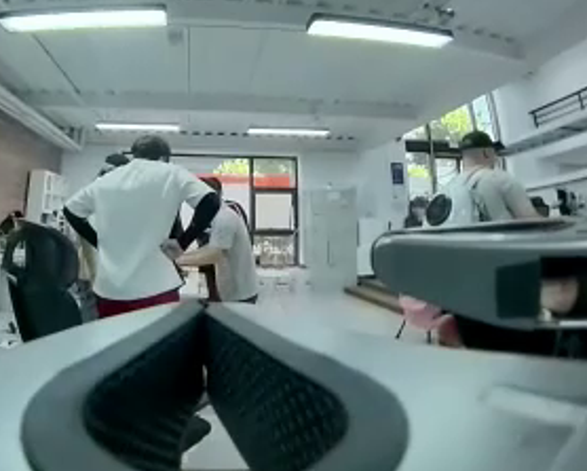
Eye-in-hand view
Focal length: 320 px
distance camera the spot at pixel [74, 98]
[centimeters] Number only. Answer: 322.7
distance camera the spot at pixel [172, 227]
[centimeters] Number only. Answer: 134.4
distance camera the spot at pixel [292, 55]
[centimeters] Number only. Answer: 299.3
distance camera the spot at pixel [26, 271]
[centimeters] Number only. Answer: 66.6
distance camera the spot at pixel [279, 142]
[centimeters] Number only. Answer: 547.5
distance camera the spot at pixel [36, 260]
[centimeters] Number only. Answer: 67.8
